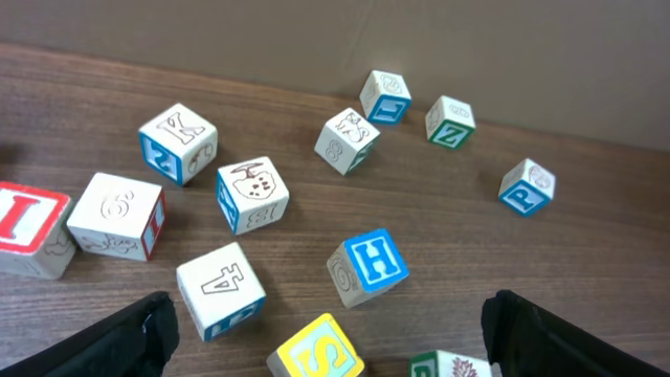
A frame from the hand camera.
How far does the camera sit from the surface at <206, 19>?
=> 23.2 cm.
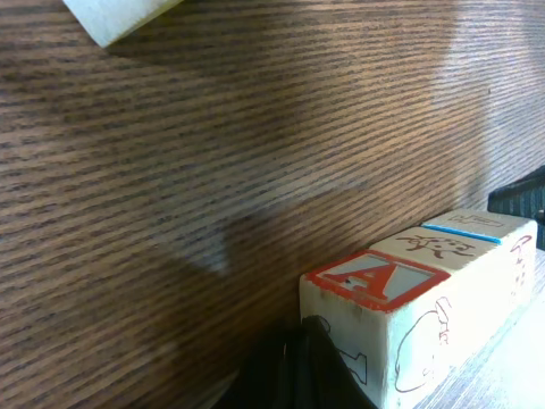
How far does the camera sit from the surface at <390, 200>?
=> 12.2 cm.
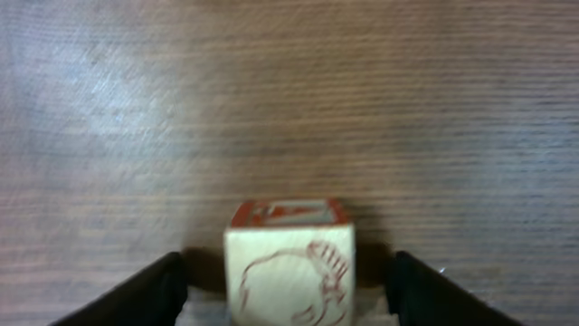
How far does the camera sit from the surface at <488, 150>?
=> 9.4 cm.
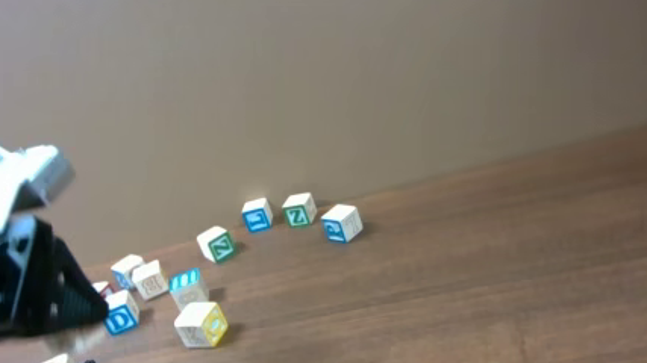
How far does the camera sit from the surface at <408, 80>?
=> 58.1 cm.
